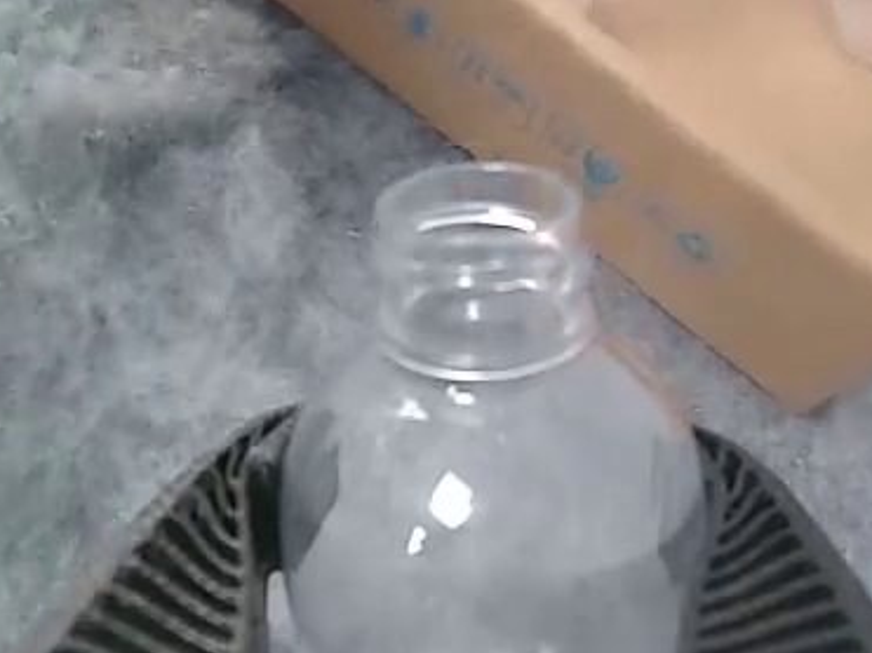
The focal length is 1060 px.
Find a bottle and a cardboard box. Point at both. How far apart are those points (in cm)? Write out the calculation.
Bottle: at (492, 492), depth ≈ 10.7 cm
Cardboard box: at (814, 210), depth ≈ 17.5 cm
Difference across the image ≈ 6.1 cm
Depth difference = 17.5 − 10.7 = 6.8 cm
Distance = √(difference across the image² + depth difference²) = √(6.1² + 6.8²) = 9.1 cm
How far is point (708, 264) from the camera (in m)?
0.199
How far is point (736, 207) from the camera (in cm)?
18.3
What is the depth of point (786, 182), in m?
0.177
